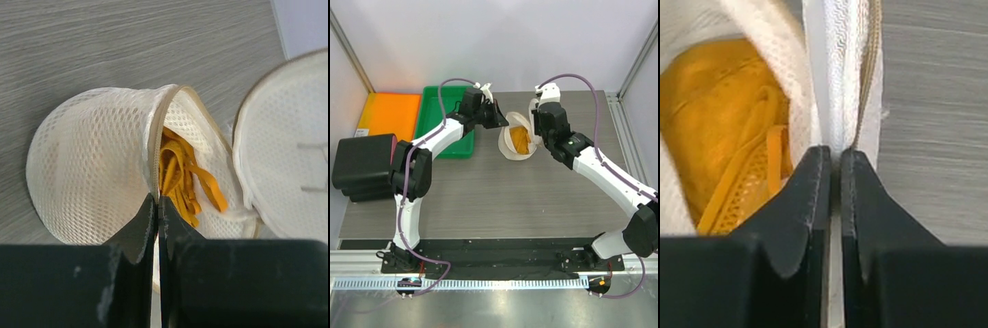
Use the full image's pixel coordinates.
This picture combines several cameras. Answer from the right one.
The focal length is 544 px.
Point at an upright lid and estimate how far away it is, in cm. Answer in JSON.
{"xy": [843, 27], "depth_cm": 15.5}
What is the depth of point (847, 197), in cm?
10.6
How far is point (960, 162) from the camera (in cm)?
40.8
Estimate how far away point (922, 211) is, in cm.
39.4
